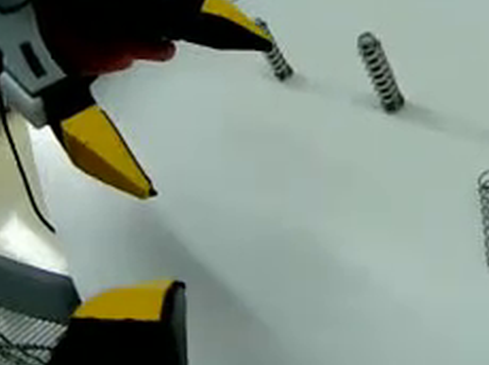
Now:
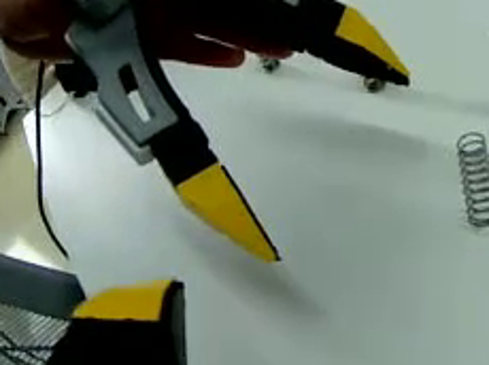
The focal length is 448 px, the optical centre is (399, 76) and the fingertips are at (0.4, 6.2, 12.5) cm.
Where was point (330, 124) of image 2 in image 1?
[346, 141]
